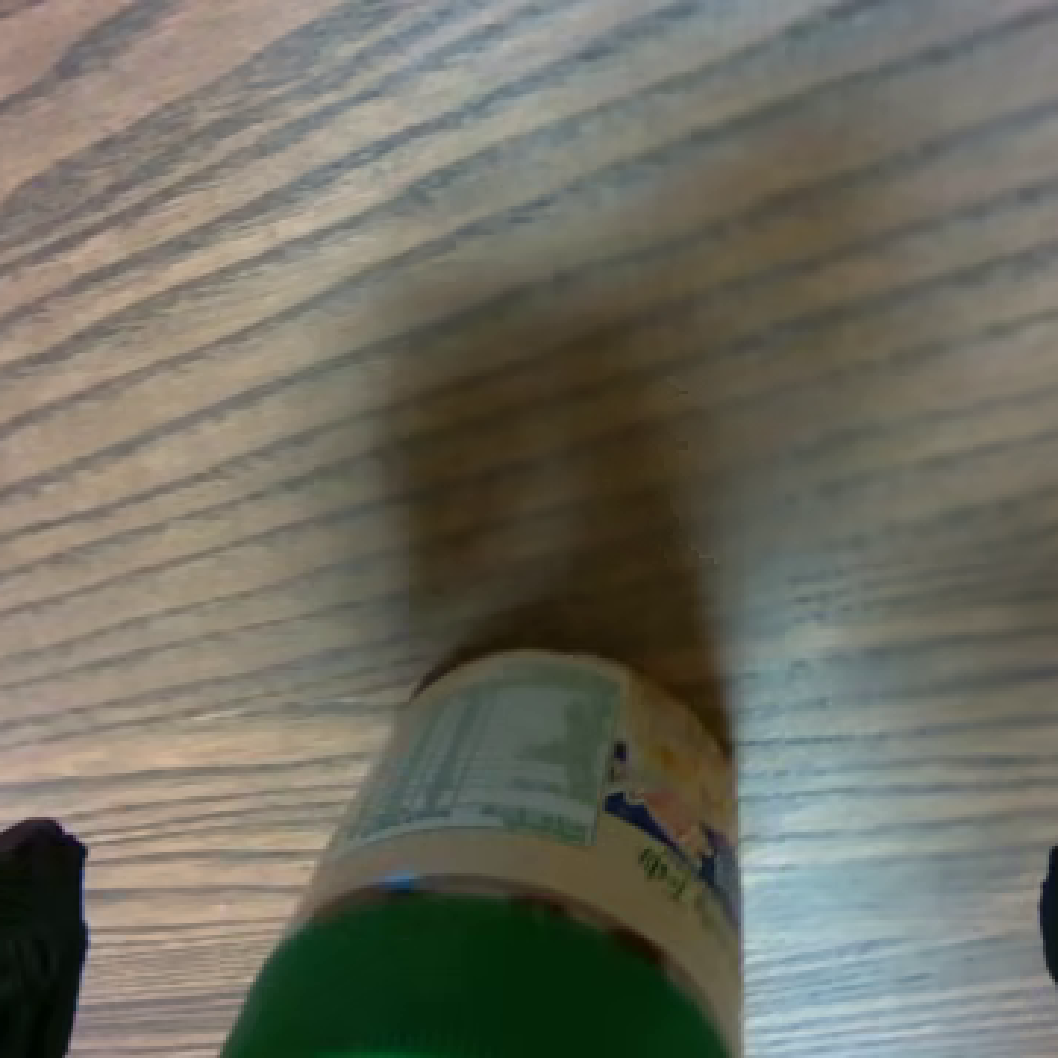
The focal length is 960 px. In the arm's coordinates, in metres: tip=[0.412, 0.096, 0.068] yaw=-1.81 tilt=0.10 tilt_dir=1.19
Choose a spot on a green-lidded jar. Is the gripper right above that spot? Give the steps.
Green-lidded jar: pixel (515, 930)
Spot straight below the gripper: (636, 556)
Error right in the picture ≈ -0.009 m
Error up in the picture ≈ -0.018 m
Picture right, in the arm's axes = (cos(yaw), sin(yaw)) = (cos(-1.81), sin(-1.81)) = (-0.237, -0.972)
Picture up, in the arm's axes = (-sin(yaw), cos(yaw)) = (0.972, -0.237)
Move = error right × picture right + error up × picture up = -0.009 × (-0.237, -0.972) + (-0.018) × (0.972, -0.237) = (-0.015, 0.013) m
New position = tip + move = (0.412, 0.096) + (-0.015, 0.013) = (0.397, 0.109) m
Length of the move = √((-0.015)² + 0.013²) = 0.01985 m
Lined up (within 0.02 m)? 0.01985 < 0.02, so yes
